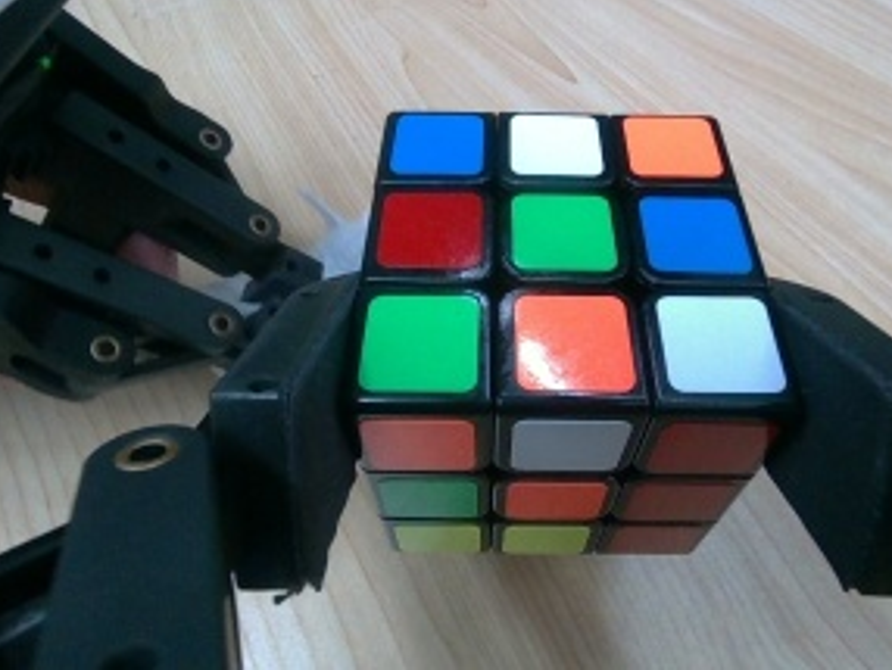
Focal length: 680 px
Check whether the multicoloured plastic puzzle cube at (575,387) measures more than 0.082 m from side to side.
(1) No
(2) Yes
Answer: 1
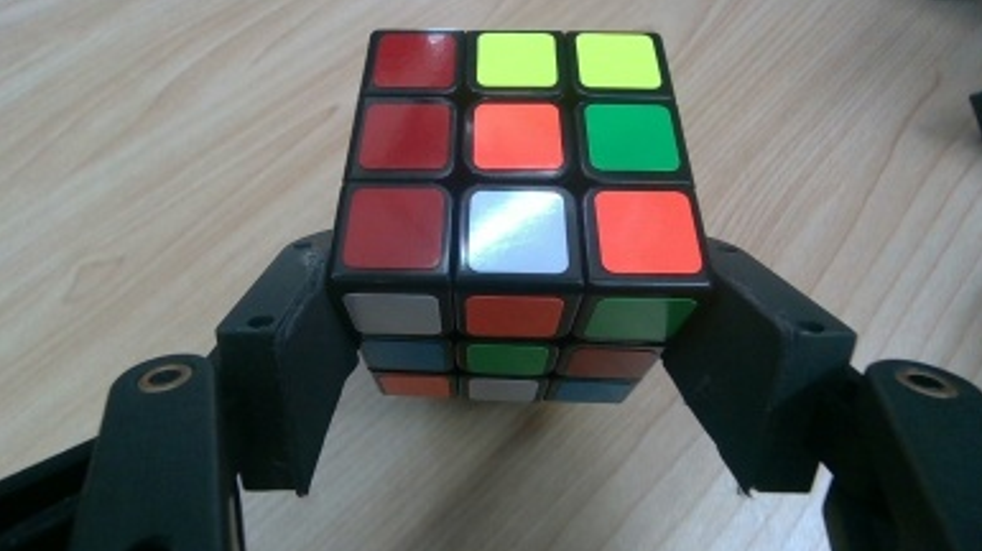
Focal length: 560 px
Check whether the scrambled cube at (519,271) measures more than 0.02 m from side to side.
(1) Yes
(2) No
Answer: 1
